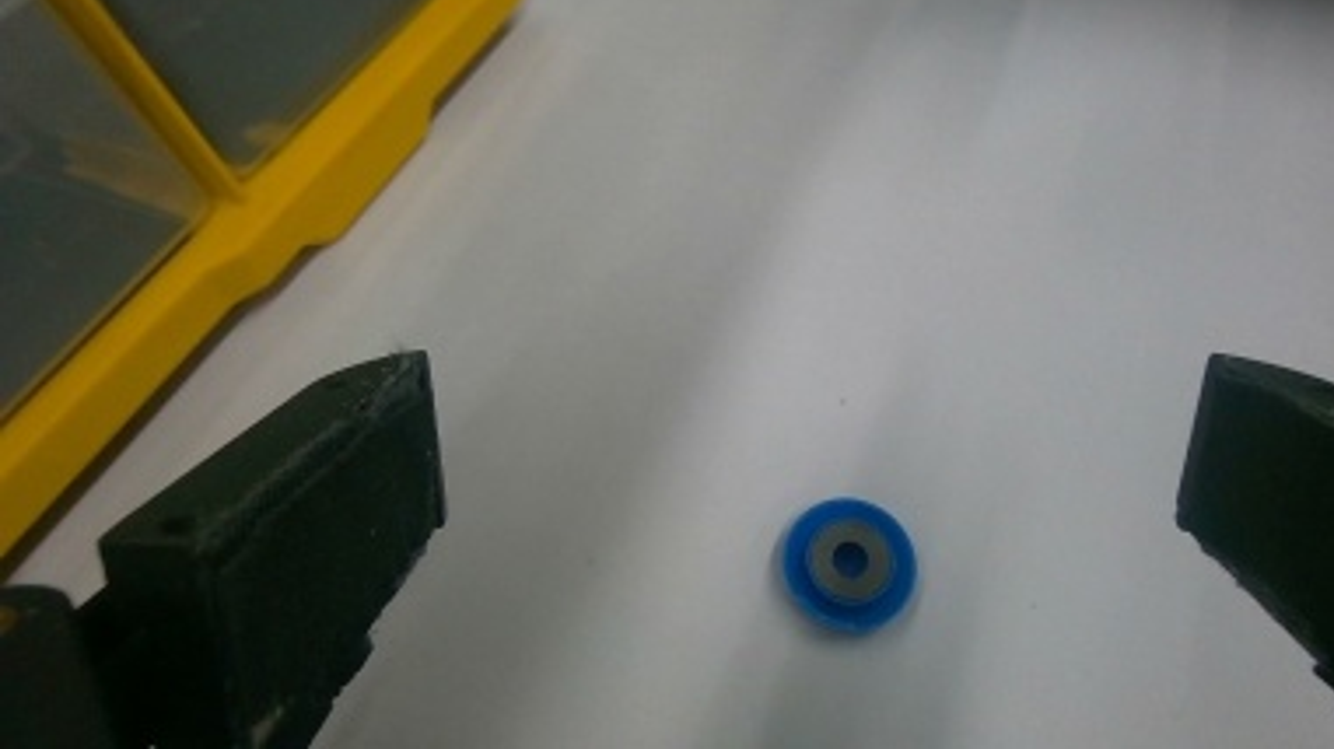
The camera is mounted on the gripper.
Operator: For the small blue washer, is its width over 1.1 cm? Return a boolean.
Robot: True
